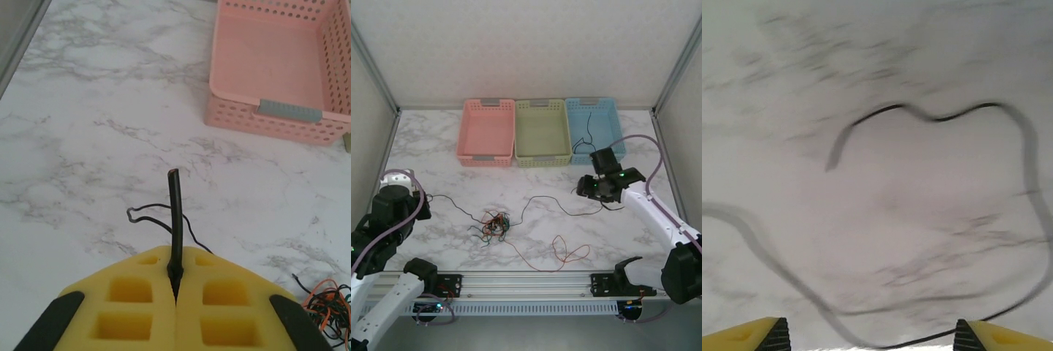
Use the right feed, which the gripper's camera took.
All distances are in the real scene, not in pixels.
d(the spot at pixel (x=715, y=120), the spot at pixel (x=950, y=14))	14.6 centimeters
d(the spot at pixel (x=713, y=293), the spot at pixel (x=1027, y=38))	23.0 centimeters
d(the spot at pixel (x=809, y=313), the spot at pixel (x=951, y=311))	8.2 centimeters
